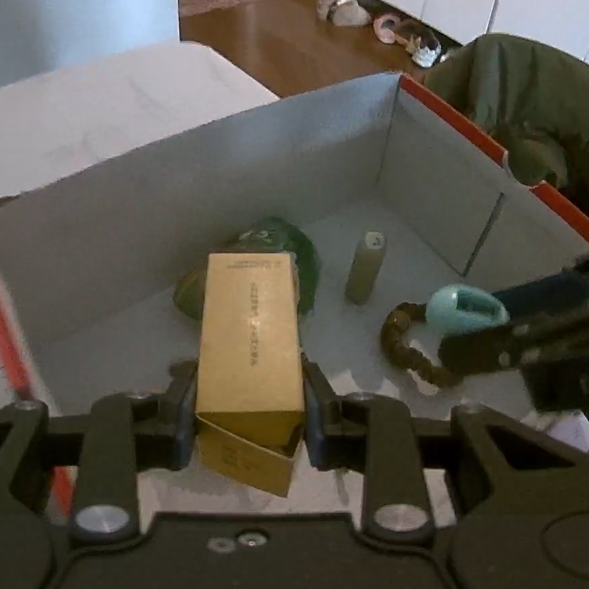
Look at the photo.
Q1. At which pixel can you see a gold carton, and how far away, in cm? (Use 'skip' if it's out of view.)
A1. (252, 343), 12.9 cm

